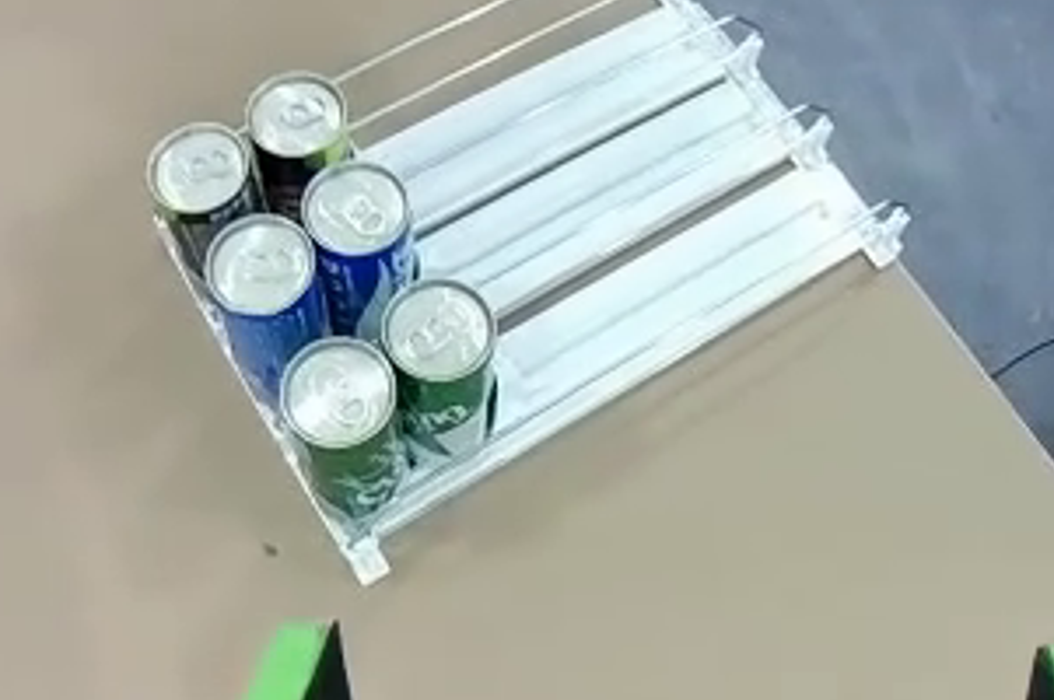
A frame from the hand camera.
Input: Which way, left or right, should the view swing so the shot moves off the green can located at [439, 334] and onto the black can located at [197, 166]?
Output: Left.
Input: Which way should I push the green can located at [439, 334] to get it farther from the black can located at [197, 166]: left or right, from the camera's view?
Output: Right.
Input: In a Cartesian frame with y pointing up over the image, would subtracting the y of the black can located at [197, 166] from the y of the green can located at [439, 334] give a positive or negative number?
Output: Negative.
